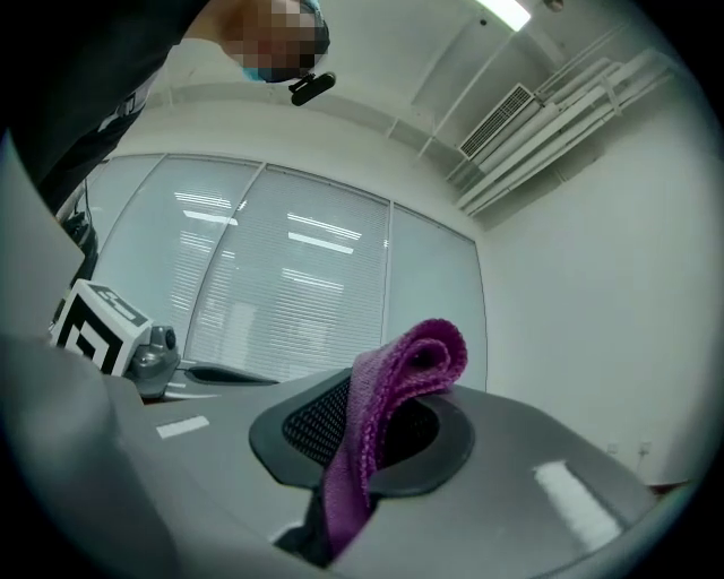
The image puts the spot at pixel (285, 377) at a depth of 774 millimetres.
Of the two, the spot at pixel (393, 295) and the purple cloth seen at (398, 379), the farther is the spot at pixel (393, 295).
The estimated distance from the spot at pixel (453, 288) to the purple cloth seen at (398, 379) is 1378 millimetres.
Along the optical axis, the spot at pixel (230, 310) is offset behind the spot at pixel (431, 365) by 682 millimetres.
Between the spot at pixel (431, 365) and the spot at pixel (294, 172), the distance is 1451 millimetres.
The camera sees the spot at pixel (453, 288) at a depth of 1263 millimetres.
